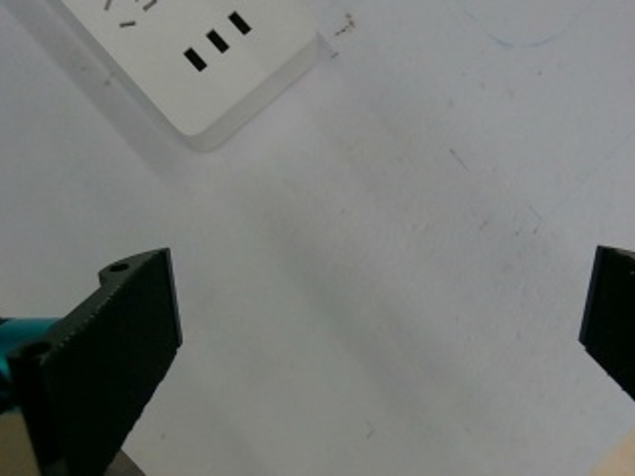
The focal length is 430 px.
Input: Say how far point (161, 292) is from point (183, 429). Answer in centimeters. Answer in a sentence.
Output: It's about 16.1 centimetres.
Input: Say how far point (332, 123) is from point (110, 334). Answer in centimeters. Answer in a sentence.
Output: It's about 18.5 centimetres.
Input: Say how far point (483, 32) is from point (282, 54). Answer in centimeters. Answer in a sentence.
Output: It's about 12.0 centimetres.
Input: Which is the more distant of point (161, 292) and point (483, 32)? Answer in a sentence.
Output: I'd go with point (483, 32).
Input: Note to self: check how much farther point (332, 123) is from the camera than point (110, 334). Answer in centimeters. Tell me briefly.
Output: 16.2 centimetres behind.
Input: what is distance of point (276, 28) to the camera
Answer in centimeters. Tell me briefly.
Output: Around 20.6 centimetres.
Input: camera to point (183, 429) distance pls
Answer in centimeters. Tell me briefly.
Output: Roughly 22.5 centimetres from the viewpoint.
